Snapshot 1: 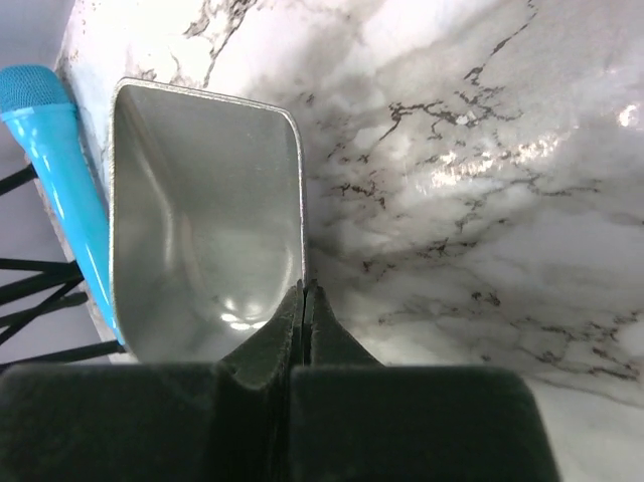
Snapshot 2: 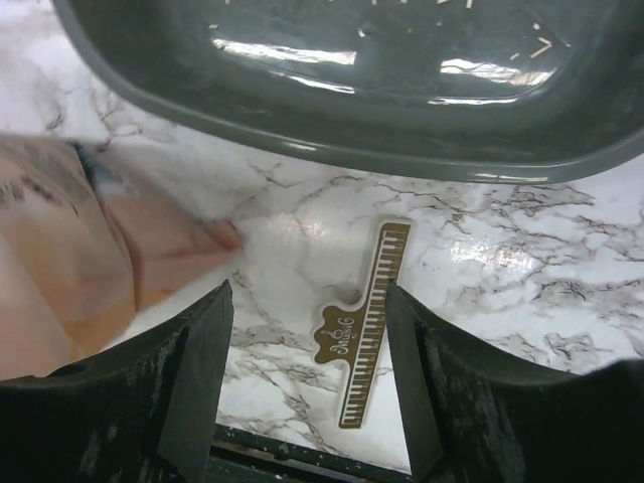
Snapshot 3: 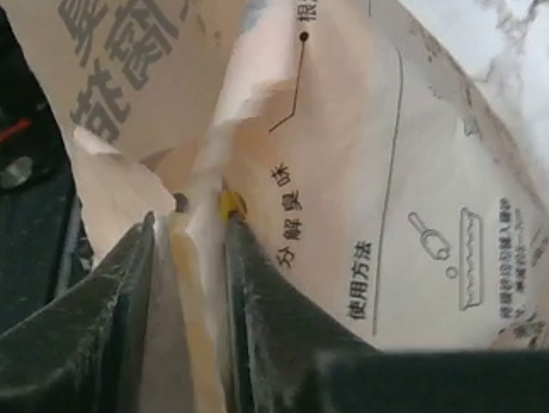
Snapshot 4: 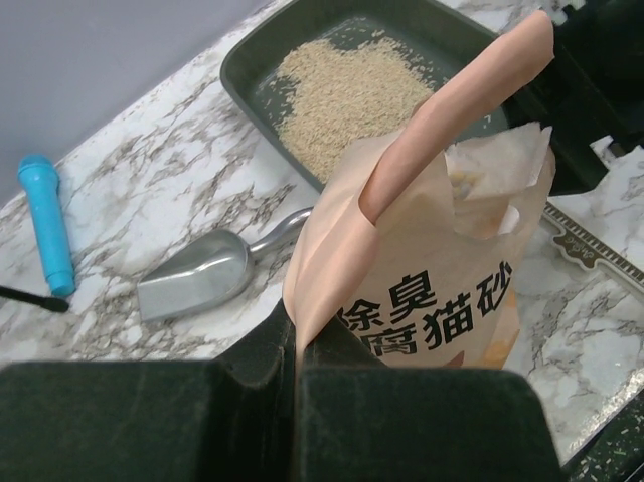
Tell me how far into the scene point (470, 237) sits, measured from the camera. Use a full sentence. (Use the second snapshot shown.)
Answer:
Point (470, 237) is at a depth of 0.219 m.
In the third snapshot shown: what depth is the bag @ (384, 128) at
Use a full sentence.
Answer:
The range from the camera to the bag @ (384, 128) is 0.159 m.
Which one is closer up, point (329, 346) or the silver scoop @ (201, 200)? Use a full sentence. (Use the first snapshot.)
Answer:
Of point (329, 346) and the silver scoop @ (201, 200), the shallower in depth is point (329, 346).
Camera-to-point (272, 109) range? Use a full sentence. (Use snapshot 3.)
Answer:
Point (272, 109) sits 0.146 m from the camera.
